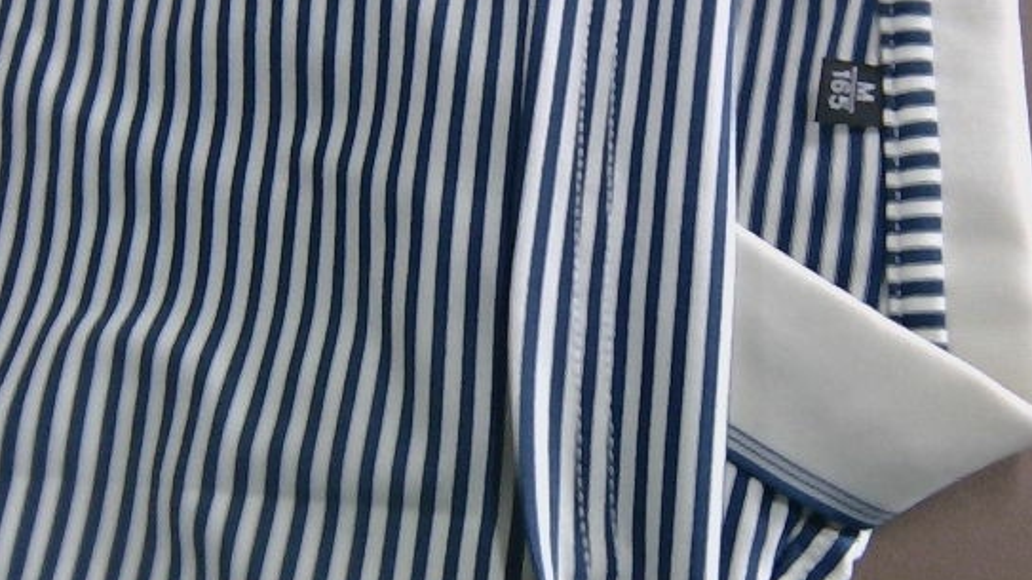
Q: width of the black size tag at (852, 88)?
A: Approx. 1.3 cm.
Q: what depth is the black size tag at (852, 88) at
A: Approx. 18.7 cm.
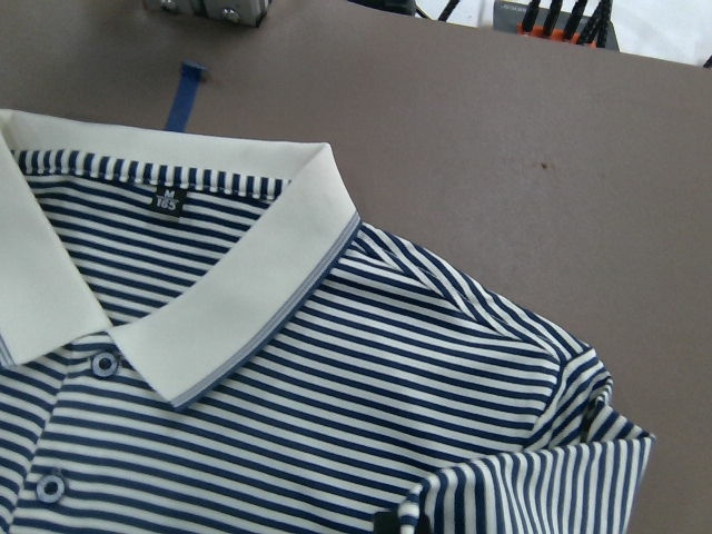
Q: what depth is the black size tag at (169, 199) at
A: Approx. 23.9 cm.
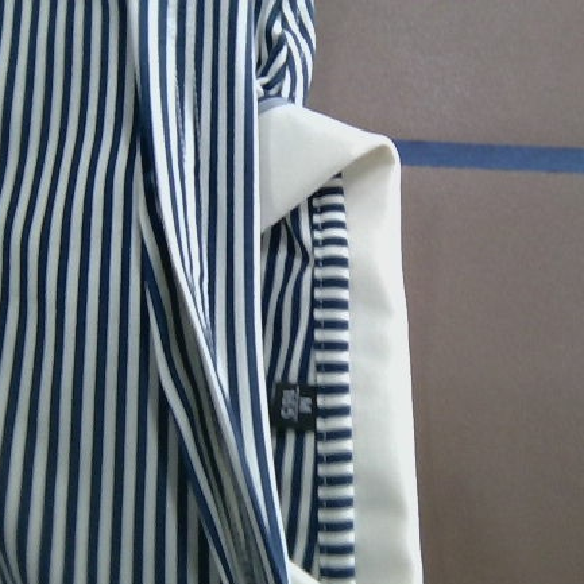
Q: what depth is the black size tag at
A: Approx. 19.4 cm.
